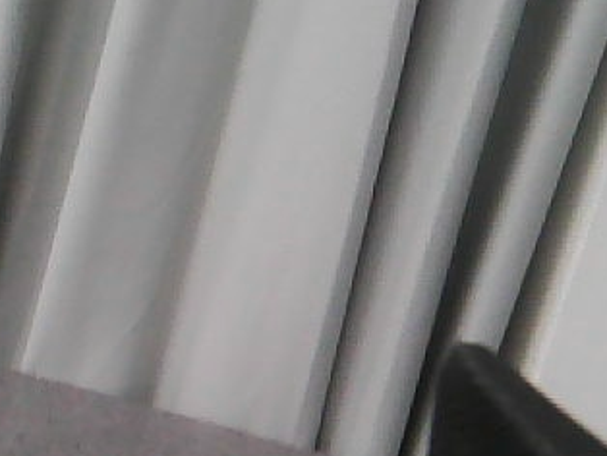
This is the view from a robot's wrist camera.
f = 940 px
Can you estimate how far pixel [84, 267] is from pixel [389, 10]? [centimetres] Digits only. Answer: 30.8
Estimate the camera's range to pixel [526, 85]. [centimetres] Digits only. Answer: 73.5
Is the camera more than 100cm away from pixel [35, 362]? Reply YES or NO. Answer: NO.
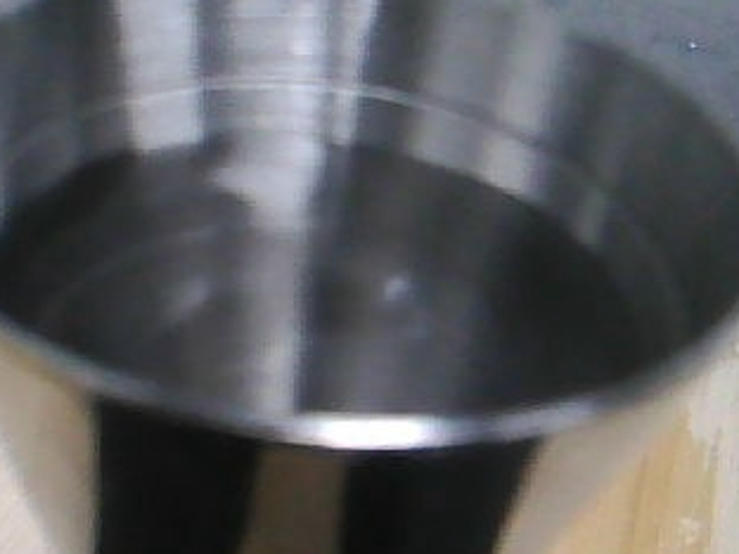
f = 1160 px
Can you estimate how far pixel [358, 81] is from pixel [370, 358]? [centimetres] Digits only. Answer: 2.7
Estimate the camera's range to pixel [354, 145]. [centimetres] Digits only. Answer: 11.3
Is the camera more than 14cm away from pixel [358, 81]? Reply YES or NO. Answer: NO.
